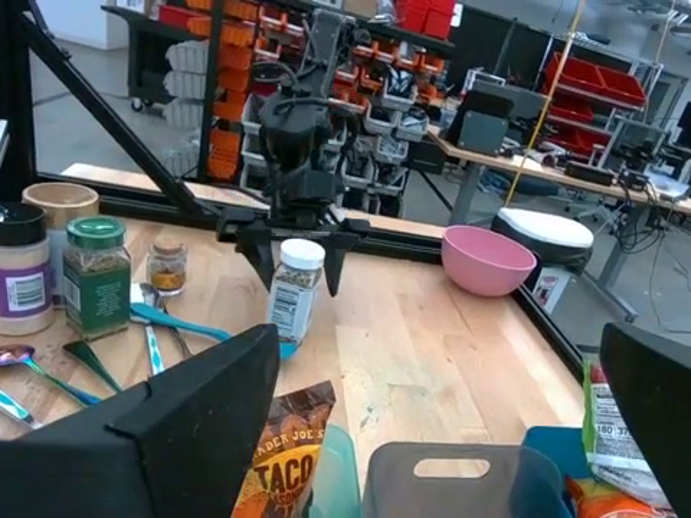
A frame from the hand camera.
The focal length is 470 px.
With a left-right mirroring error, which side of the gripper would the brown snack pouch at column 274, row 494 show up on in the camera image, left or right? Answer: Right.
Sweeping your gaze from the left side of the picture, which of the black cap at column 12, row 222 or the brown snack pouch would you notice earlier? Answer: The black cap.
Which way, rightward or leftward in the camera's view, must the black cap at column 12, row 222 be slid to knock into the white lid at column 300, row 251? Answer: Rightward.
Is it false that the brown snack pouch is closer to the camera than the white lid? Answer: No.
